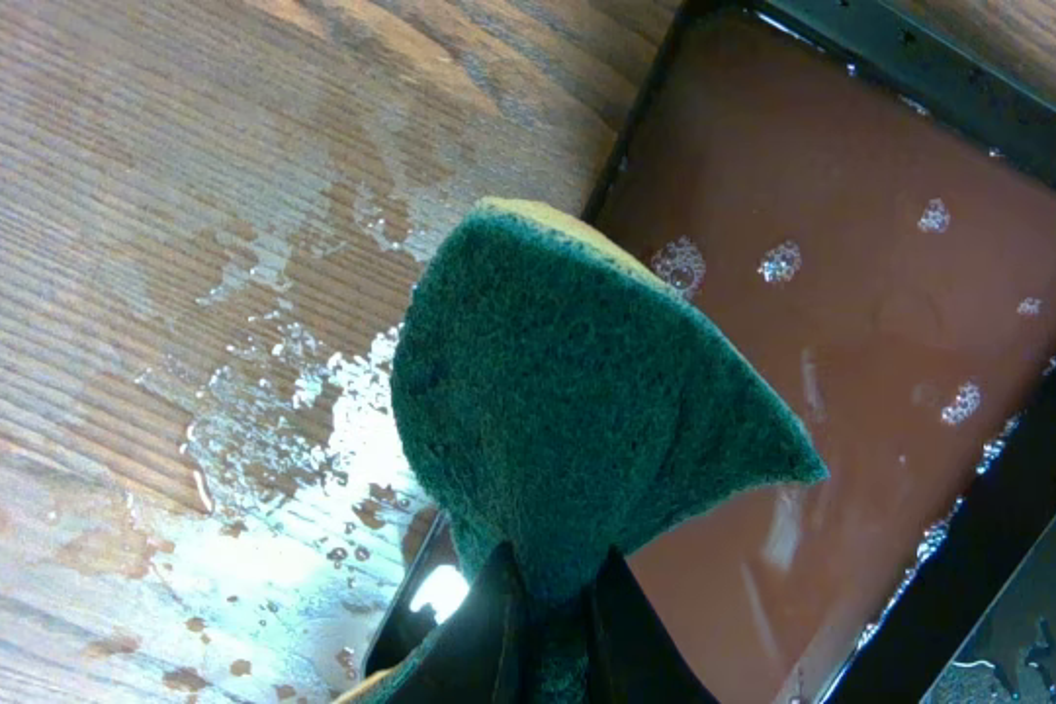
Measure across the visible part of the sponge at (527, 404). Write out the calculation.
True span ~ 5.0 cm
Opposite edges: (411, 465), (700, 314)
Apparent span = sqrt((700 - 411)**2 + (465 - 314)**2) = 326 px
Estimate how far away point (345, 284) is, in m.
0.22
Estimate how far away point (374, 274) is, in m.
0.22
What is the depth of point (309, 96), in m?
0.21
